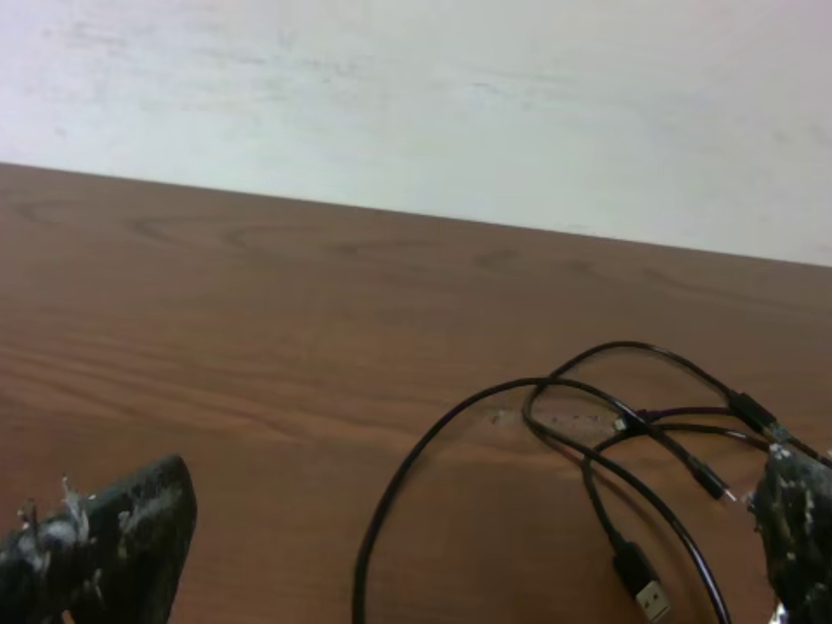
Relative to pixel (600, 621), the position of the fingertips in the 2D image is higher.
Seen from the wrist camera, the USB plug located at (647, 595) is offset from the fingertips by 8.3 cm right.
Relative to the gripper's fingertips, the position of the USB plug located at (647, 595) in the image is lower.
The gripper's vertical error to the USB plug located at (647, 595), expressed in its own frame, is 15.2 cm down.
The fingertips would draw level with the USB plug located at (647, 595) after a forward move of 10.6 cm.
